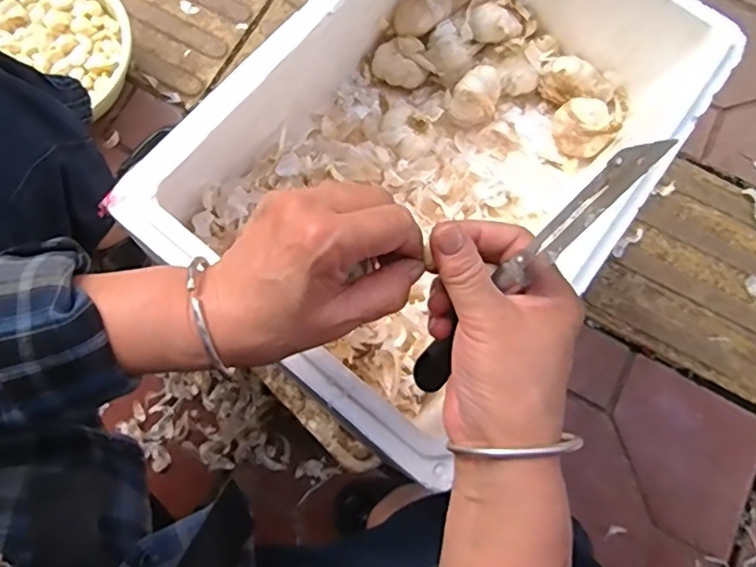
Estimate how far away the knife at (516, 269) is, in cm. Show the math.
Edges: (647, 143), (416, 383)
True span across the line of sight ~ 16.6 cm
Apparent span = sqrt((647 - 416)**2 + (383 - 143)**2) = 333 px
Focal length ~ 580 px
Distance = focal length * true span / apparent span = 580 * 16.6 / 333 = 28.9 cm
